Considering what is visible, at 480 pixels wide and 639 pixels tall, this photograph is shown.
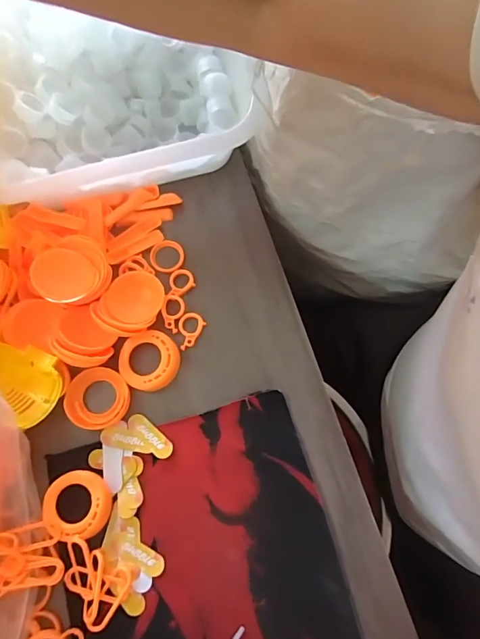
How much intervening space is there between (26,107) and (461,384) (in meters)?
0.448

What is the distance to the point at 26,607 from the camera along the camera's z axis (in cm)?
35.8

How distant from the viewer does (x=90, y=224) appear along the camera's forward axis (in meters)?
0.435

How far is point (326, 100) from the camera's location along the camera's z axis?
0.334m

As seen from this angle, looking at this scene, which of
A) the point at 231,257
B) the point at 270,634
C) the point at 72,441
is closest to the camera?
the point at 270,634

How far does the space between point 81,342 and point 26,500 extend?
5.72 inches

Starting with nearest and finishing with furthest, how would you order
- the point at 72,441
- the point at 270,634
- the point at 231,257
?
the point at 270,634 → the point at 72,441 → the point at 231,257

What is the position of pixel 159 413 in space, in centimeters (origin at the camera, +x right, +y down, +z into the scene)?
(-7.6, 8.8, 40.1)

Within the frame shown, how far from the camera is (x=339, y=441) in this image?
0.394 metres

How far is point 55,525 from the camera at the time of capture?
365 mm

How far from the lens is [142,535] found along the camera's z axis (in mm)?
372

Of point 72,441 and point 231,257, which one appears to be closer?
point 72,441

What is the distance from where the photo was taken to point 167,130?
0.482 meters

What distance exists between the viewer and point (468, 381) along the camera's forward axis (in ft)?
0.900

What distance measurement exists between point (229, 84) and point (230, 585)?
0.477 metres

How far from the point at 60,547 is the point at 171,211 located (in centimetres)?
33.2

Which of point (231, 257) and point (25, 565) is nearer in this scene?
point (25, 565)

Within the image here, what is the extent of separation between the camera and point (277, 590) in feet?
1.178

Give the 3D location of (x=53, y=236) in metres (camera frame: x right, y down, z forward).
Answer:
(-0.190, -0.084, 0.434)

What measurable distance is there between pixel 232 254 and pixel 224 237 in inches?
0.85

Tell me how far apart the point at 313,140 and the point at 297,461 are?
28.6 centimetres

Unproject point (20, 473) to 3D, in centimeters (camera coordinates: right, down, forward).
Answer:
(-19.2, 13.5, 37.6)

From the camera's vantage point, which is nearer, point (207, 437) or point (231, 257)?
point (207, 437)
